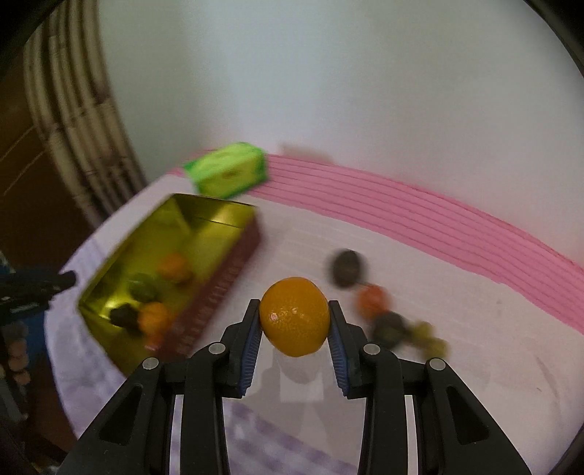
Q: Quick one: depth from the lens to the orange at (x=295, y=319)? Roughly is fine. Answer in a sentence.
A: It's roughly 4 in from the lens.
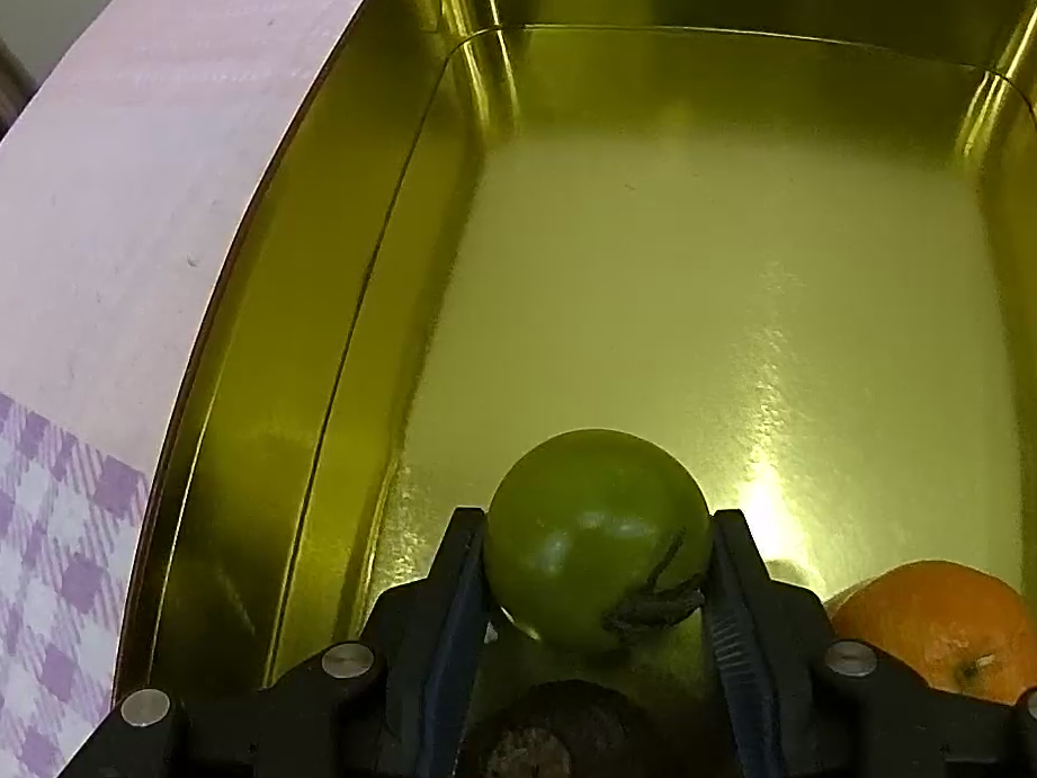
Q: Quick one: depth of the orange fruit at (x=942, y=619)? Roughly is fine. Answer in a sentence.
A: It's roughly 4 in from the lens.
